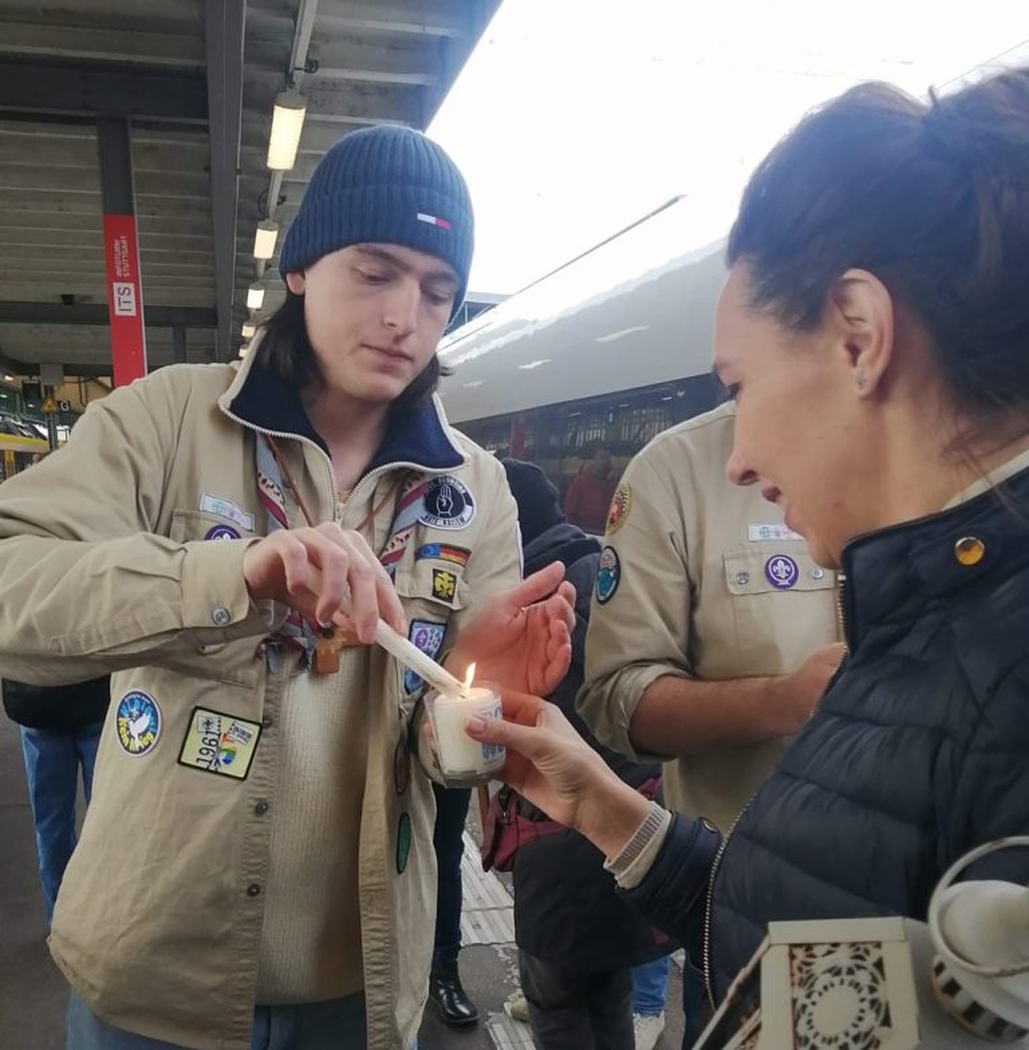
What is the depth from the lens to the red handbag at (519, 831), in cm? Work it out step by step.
Opposite edges: (504, 786), (504, 873)
Real span parallel to the image plane ≈ 21.4 cm
Apparent span = 873 − 786 = 87 px
Focal length ≈ 880 px
Distance from the camera = focal length × real span ÷ apparent span = 880 × 21.4 ÷ 87 = 216.5 cm
